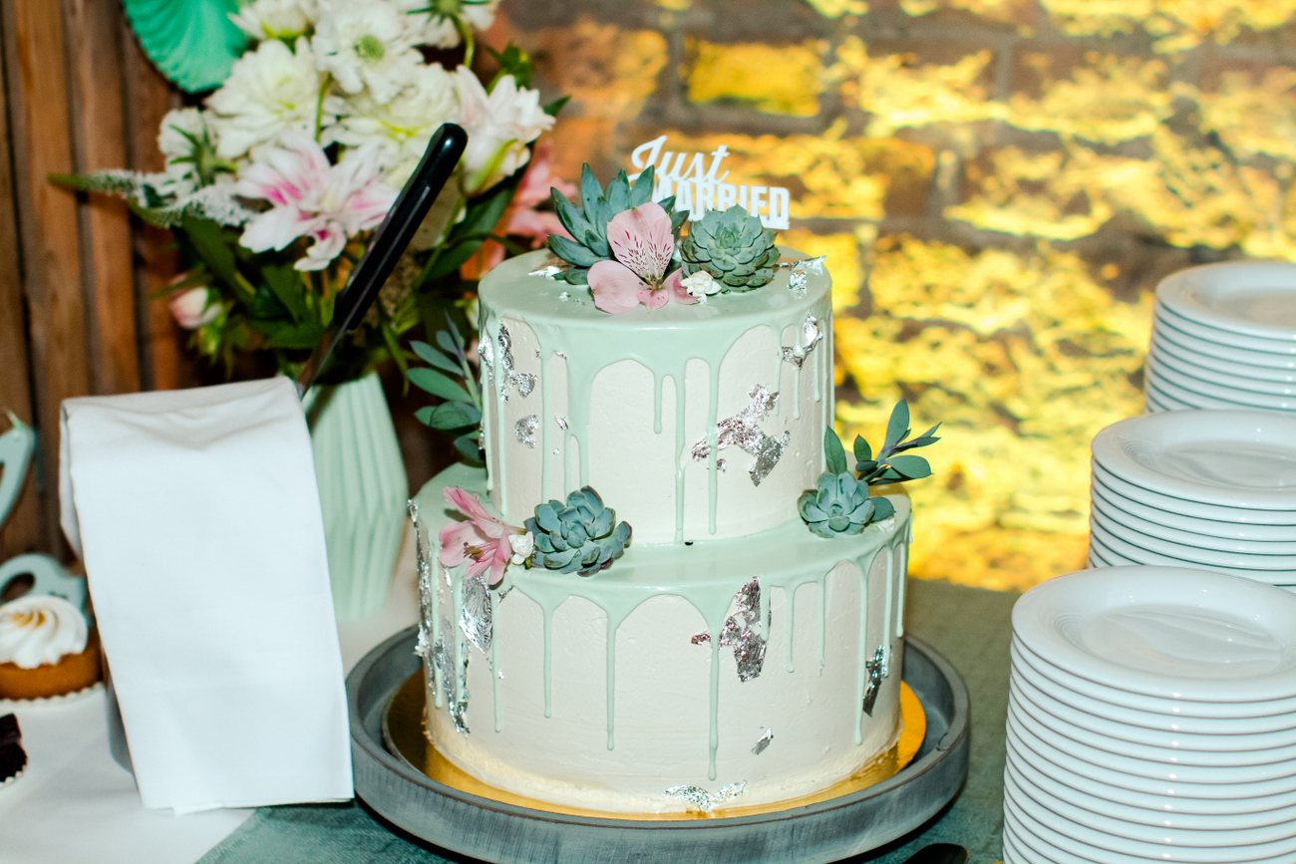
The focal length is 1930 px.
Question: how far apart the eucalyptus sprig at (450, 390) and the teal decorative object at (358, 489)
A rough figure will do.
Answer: Approx. 18 cm.

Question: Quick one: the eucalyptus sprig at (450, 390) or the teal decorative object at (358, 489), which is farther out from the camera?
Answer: The teal decorative object.

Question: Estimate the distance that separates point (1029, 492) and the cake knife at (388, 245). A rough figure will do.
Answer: Approx. 74 cm.

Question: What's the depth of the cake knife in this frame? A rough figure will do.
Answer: Approx. 96 cm.

